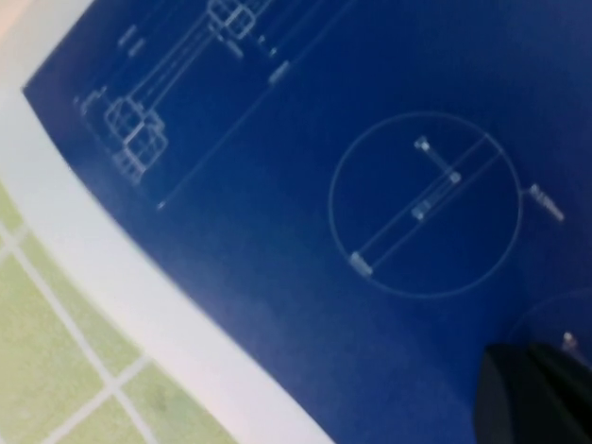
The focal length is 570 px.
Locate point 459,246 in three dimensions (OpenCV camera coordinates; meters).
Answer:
(0.033, 0.005, 0.117)

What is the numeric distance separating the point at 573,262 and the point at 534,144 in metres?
0.02

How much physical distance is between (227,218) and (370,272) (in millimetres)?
35

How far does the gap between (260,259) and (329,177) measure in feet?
0.08

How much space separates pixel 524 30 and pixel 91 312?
120 millimetres

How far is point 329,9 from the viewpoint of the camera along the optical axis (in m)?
0.12

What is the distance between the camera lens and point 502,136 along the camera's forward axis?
0.12 metres

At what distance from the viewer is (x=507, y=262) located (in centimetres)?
11.5

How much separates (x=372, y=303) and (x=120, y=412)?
7.4cm

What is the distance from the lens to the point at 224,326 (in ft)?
0.43

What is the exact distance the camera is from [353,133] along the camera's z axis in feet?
0.40

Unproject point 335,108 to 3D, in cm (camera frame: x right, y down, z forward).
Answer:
(0.9, -2.4, 12.4)

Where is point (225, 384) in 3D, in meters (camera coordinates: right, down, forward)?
(-0.017, 0.039, 0.136)

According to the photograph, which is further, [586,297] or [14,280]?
[14,280]

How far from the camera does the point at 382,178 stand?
0.396ft

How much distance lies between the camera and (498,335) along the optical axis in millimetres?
115

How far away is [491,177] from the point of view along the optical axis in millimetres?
115

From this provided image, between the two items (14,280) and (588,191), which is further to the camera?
(14,280)

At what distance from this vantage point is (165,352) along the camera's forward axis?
0.465ft

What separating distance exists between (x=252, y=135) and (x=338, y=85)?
2.2cm
